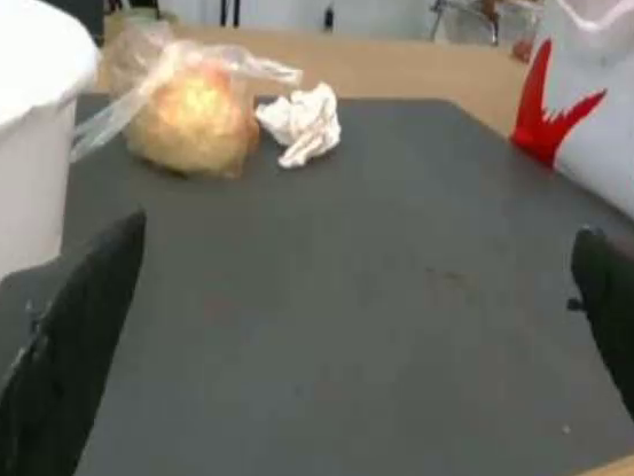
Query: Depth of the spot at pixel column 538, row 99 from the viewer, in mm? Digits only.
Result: 502
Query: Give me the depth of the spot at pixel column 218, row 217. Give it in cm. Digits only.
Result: 34.8
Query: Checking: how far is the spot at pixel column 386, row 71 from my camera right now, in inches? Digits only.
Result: 27.6
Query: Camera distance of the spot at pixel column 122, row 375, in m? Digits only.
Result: 0.233
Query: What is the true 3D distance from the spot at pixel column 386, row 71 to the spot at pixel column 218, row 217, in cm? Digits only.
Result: 41.2
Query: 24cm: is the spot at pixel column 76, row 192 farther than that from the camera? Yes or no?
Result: Yes
